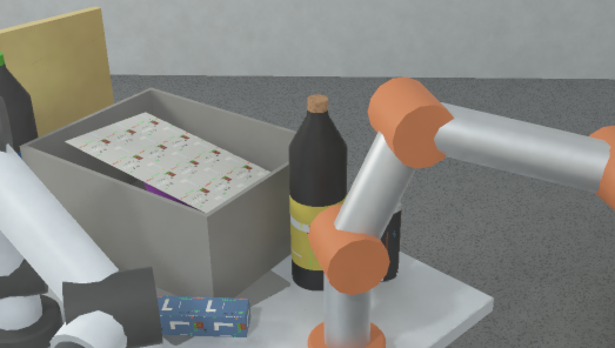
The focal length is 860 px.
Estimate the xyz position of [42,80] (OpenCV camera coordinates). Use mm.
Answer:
(-554, -195, 1858)

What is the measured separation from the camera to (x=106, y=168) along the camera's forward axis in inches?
63.22

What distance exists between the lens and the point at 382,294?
1.352 meters

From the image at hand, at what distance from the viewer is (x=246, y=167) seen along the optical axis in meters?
1.496

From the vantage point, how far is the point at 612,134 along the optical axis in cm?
101.3

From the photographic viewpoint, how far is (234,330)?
1.260 metres

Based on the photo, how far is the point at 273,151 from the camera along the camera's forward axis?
4.992ft

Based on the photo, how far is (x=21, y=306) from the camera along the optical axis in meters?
1.224

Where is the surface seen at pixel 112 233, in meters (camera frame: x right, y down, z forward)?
(-0.309, 0.095, 1.389)

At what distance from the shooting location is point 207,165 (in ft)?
4.815

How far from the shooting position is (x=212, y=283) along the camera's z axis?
4.236ft
